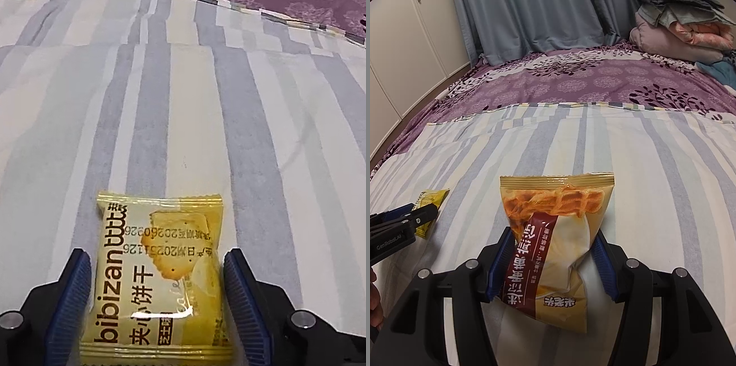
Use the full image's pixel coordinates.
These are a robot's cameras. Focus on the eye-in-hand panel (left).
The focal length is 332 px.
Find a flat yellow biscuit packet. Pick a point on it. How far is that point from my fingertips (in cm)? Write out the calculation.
Where the fingertips would meet: at (153, 261), depth ≈ 13.1 cm
Flat yellow biscuit packet: at (158, 278), depth ≈ 10.9 cm
Forward = object depth − fingertip depth = 10.9 − 13.1 = -2.2 cm
Right of the fingertips ≈ 0.2 cm
Down from the fingertips ≈ 0.0 cm
Straight-line distance = √(forward² + right² + down²) = √((-2.2)² + 0.2² + 0.0²) = 2.2 cm
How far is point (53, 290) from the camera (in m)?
0.092
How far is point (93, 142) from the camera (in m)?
0.170
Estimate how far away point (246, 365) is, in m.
0.103
